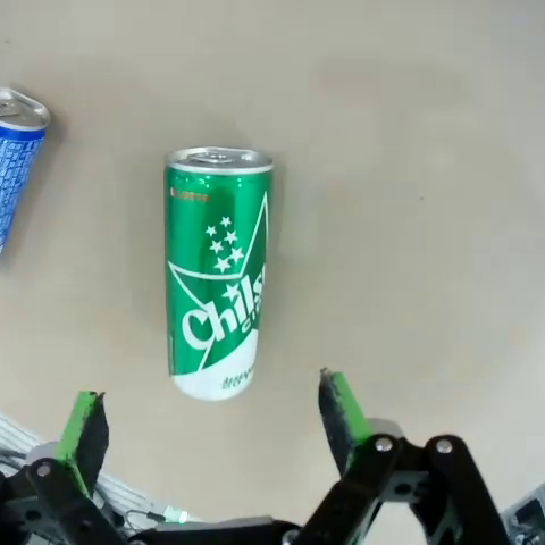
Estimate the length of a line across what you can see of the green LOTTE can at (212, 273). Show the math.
Physical span ≈ 4.8 cm
Opposite edges: (166, 273), (265, 273)
Span in pixels = 265 - 166 = 99 px
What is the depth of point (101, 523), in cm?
8.1
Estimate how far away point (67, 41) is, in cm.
19.2
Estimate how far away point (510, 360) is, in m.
0.23
